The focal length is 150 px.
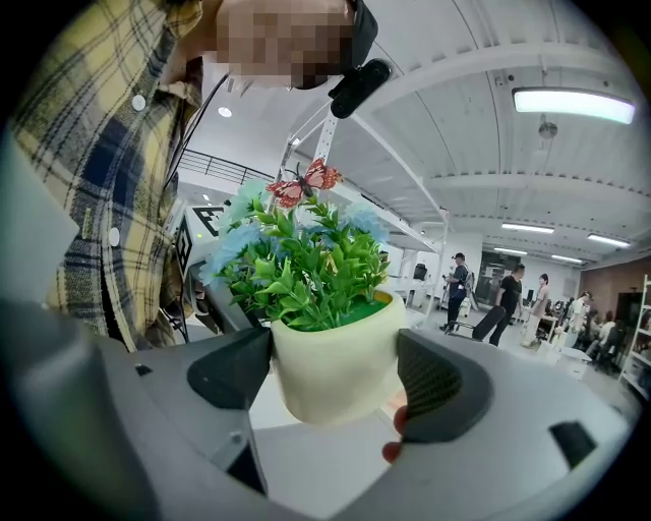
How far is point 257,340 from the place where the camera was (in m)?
0.078

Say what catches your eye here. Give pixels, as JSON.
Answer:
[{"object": "cream pot", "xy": [337, 357]}, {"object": "red butterfly", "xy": [302, 183]}]

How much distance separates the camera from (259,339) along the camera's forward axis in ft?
0.264
